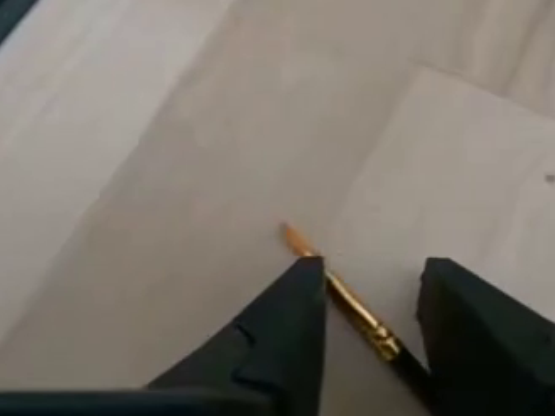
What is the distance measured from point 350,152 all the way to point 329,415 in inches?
1.59

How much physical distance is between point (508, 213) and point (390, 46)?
3.5cm

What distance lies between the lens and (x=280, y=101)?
0.091 meters

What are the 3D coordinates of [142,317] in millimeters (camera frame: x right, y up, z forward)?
(-20, -16, 84)

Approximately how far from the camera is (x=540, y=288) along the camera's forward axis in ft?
0.275

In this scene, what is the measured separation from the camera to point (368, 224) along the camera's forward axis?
87 mm

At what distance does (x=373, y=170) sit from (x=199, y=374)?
0.043m

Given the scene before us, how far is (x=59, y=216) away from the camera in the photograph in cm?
8.8

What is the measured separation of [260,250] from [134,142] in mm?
27

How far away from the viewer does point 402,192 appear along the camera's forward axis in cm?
8.8

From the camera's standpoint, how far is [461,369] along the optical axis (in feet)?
0.263

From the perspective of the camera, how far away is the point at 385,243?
3.41 inches

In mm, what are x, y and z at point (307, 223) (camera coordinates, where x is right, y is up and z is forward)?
(5, -2, 87)

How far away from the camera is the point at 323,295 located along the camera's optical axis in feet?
0.279
